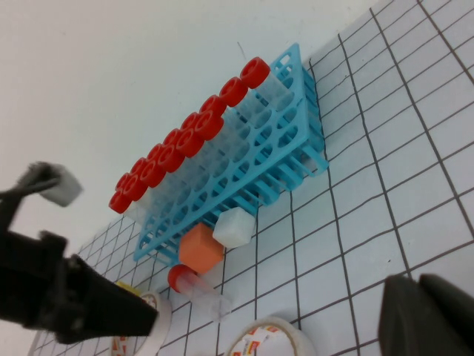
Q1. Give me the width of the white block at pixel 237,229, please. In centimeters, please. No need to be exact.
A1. About 4 centimeters.

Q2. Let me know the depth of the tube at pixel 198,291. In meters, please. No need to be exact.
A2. About 0.42 meters.

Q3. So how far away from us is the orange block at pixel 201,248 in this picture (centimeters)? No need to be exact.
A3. About 44 centimeters.

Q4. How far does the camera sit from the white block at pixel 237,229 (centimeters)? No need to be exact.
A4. About 43 centimeters.

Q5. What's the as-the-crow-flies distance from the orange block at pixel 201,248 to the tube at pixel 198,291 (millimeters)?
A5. About 43 millimeters.

